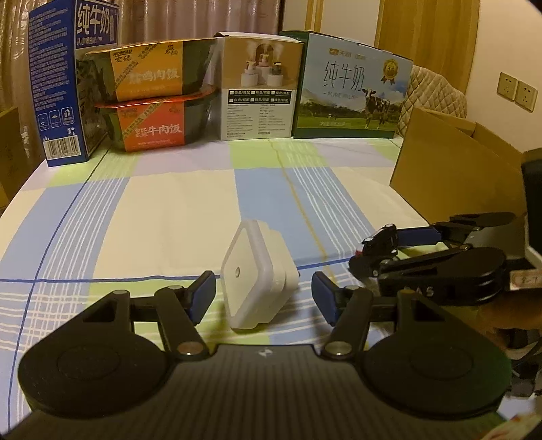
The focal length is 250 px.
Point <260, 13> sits 104 cm from the camera.
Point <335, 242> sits 25 cm from the camera.
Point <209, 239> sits 24 cm from the camera.
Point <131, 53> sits 25 cm from the camera.
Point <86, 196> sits 27 cm from the camera.
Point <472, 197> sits 21 cm from the camera.
